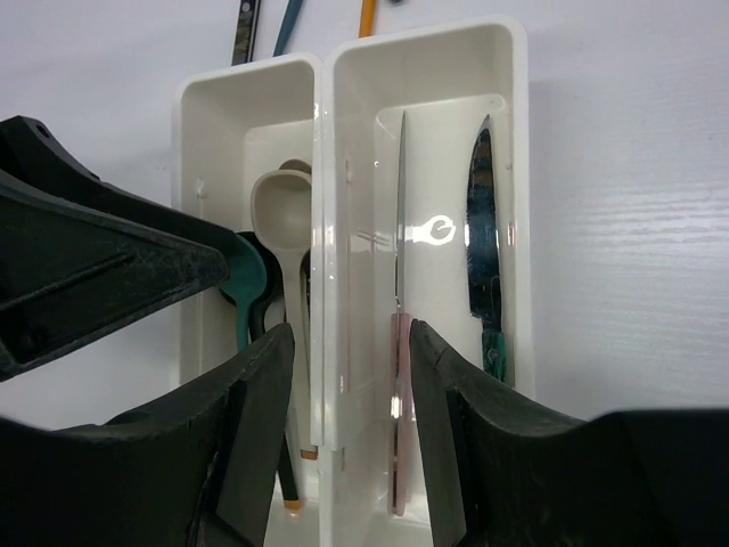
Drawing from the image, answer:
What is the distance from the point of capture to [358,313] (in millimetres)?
244

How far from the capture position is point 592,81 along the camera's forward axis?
0.24 metres

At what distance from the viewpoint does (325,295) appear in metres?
0.22

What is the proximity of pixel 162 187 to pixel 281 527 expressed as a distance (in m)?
0.25

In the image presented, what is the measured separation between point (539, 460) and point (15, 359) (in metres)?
0.18

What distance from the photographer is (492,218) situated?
248 mm

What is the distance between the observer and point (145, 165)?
0.34 m

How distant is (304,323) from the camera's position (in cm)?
26.3

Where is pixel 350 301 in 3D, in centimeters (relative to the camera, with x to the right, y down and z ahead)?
(-0.8, 1.3, 23.4)

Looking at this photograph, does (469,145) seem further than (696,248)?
Yes

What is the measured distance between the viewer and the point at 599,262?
0.768 feet

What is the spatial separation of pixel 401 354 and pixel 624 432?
0.23 metres

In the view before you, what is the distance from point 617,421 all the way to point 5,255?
19.3 cm

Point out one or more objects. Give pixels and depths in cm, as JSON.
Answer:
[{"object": "pink-handled knife", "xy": [401, 285], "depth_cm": 26.6}, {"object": "divider", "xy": [325, 148], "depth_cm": 22.4}, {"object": "green-handled knife", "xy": [484, 262], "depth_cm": 24.8}, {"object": "teal spoon", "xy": [246, 288], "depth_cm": 26.5}]

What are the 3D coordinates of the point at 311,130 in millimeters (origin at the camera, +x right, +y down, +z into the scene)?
(-36, -95, 293)

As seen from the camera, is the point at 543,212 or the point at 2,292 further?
the point at 543,212

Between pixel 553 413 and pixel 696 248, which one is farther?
pixel 696 248

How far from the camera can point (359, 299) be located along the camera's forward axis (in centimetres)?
24.7
